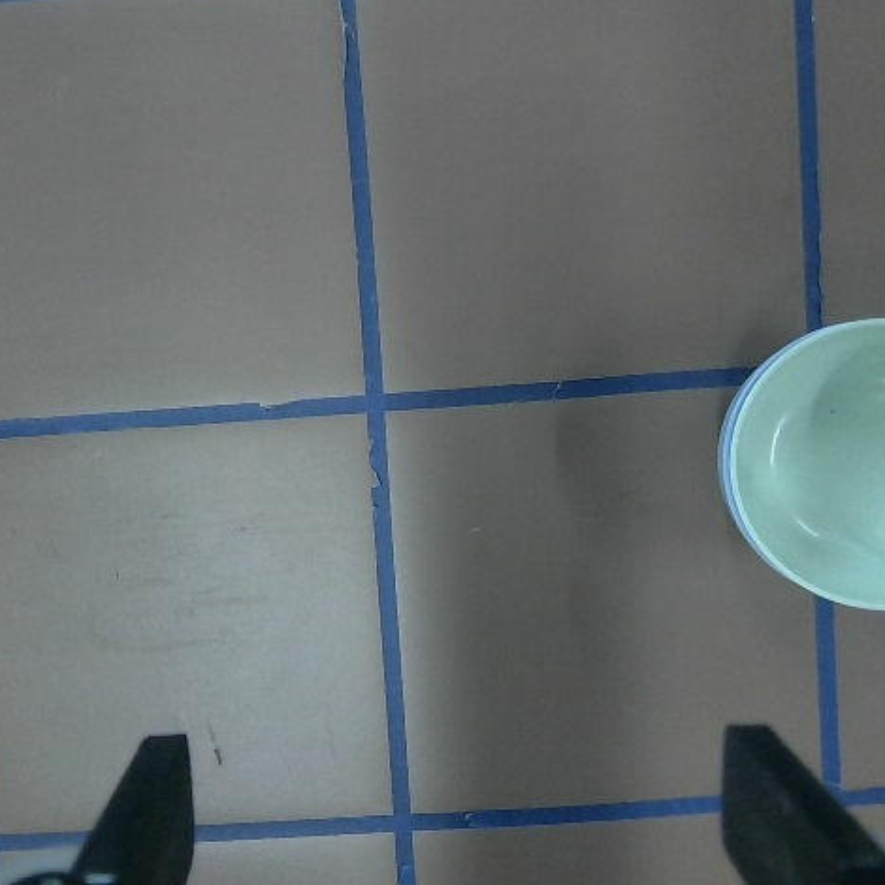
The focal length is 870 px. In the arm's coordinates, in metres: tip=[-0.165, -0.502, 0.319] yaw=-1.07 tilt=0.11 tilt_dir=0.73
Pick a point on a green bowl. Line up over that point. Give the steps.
Green bowl: at (850, 460)
Going straight down, the gripper lands at: (426, 534)
Error right in the image ≈ 0.228 m
Error up in the image ≈ 0.036 m
Image right, in the arm's axes = (cos(yaw), sin(yaw)) = (cos(-1.07), sin(-1.07)) = (0.480, -0.877)
Image up, in the arm's axes = (-sin(yaw), cos(yaw)) = (0.877, 0.480)
Move = error right × image right + error up × image up = 0.228 × (0.480, -0.877) + 0.036 × (0.877, 0.480) = (0.141, -0.183) m
Goal = tip + move = (-0.165, -0.502) + (0.141, -0.183) = (-0.024, -0.685) m
Length of the move = √(0.141² + (-0.183)²) = 0.231 m
Lined up before the move (within 0.02 m)? 0.231 ≥ 0.02, so no
